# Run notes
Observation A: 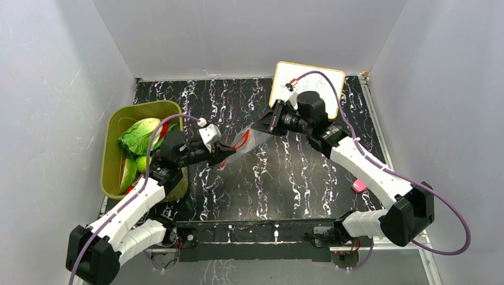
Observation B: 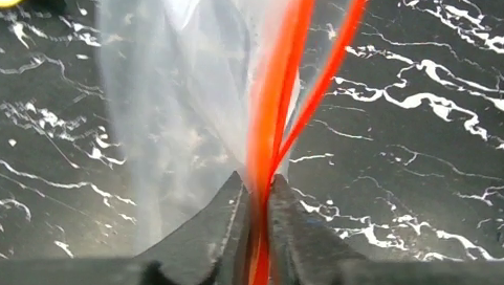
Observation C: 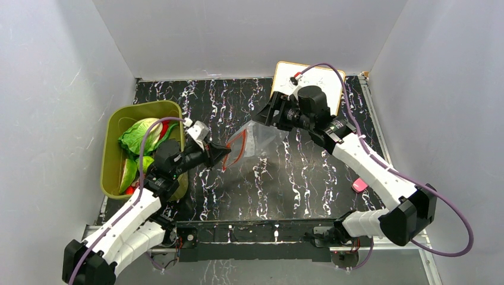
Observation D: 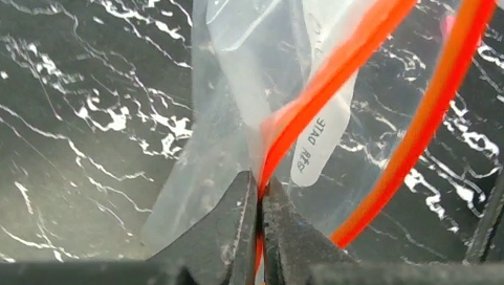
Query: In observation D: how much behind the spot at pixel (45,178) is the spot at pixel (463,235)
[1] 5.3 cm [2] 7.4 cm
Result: [2]
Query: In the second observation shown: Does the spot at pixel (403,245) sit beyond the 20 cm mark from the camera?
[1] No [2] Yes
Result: [2]
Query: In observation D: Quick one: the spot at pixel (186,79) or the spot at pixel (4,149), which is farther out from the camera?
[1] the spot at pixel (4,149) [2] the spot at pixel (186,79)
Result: [2]
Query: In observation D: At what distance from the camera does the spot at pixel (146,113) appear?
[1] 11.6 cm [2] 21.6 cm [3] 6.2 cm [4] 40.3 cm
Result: [4]
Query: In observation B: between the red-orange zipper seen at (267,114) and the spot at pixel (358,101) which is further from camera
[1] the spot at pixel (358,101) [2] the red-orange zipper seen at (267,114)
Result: [1]
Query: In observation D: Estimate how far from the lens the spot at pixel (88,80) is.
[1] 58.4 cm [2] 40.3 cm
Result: [2]
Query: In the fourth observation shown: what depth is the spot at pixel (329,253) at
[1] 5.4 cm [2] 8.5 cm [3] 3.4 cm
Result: [2]
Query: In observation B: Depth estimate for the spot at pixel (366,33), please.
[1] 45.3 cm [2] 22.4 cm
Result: [1]
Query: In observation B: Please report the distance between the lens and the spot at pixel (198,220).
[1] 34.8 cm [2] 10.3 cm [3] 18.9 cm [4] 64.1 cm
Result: [2]
